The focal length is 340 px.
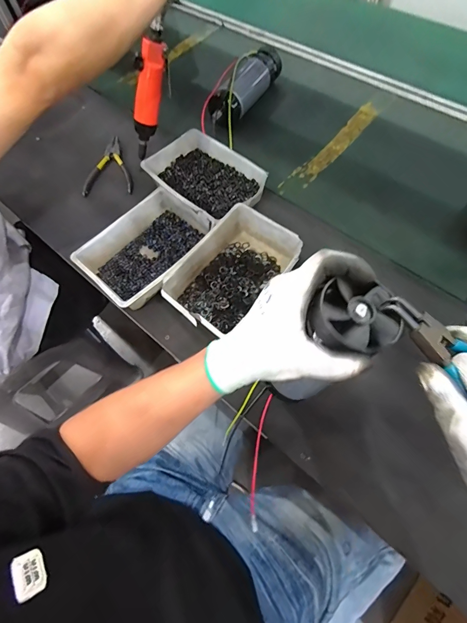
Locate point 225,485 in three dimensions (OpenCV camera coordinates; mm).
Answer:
(-15, 317, 622)

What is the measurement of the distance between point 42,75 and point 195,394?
0.41 meters

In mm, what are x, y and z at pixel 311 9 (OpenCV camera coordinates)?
(238, -929, 1049)

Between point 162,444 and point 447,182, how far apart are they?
26.19 inches

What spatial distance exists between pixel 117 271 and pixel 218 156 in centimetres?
30.2

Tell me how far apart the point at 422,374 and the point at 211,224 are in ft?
1.34

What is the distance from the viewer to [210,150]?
676 mm

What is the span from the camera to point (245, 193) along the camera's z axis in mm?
618

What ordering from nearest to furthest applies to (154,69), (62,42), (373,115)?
1. (62,42)
2. (154,69)
3. (373,115)

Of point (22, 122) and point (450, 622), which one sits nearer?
point (22, 122)

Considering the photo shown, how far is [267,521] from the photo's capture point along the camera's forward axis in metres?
0.56

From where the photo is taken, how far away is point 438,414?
23.8cm

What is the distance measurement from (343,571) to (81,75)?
0.82 m

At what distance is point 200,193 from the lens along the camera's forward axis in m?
0.64

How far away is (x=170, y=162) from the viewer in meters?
0.66

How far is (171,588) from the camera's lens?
33.0 cm

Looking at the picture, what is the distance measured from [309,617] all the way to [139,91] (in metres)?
0.87

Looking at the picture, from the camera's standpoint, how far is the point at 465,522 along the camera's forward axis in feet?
1.40

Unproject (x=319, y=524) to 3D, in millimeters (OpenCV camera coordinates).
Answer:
(149, 367, 590)

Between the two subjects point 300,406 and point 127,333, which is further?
point 127,333

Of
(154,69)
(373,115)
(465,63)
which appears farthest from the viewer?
(465,63)

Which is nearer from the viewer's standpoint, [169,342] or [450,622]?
[169,342]

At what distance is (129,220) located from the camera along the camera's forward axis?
592mm
